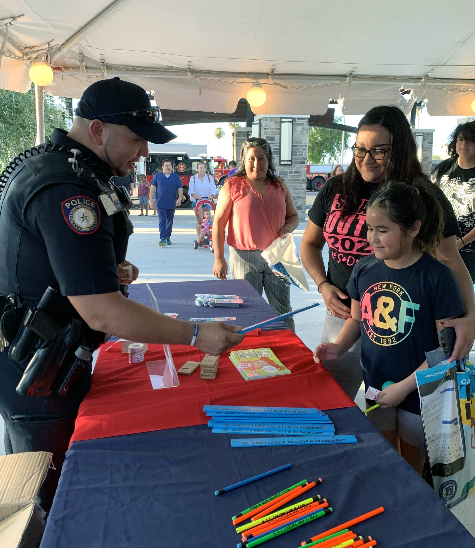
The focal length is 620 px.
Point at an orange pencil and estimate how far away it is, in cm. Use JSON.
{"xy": [283, 521], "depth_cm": 119.2}
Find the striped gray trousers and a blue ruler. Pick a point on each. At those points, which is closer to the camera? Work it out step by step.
Striped gray trousers: at (261, 279), depth ≈ 313.5 cm
Blue ruler: at (274, 426), depth ≈ 148.2 cm
Depths: 148.2 < 313.5
Closer: blue ruler
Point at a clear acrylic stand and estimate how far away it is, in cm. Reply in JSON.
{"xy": [162, 366], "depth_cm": 183.9}
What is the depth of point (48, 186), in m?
1.45
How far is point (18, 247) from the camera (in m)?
1.51
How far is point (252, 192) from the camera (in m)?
3.20
